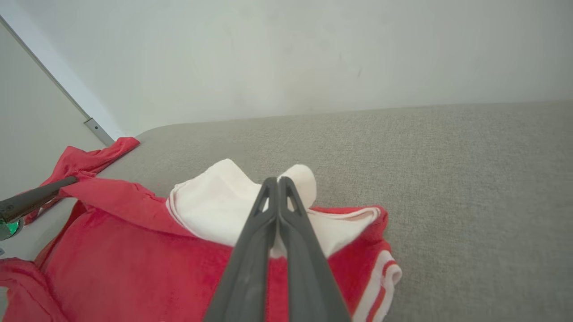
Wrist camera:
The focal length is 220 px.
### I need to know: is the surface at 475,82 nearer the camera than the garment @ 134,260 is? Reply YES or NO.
NO

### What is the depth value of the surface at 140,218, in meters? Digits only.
0.226

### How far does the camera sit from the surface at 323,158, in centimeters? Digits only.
22.8

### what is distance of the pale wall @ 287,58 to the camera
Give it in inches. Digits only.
17.2

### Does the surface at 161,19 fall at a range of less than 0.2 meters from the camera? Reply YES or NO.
NO

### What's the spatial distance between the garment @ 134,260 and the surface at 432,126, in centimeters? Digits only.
31.7

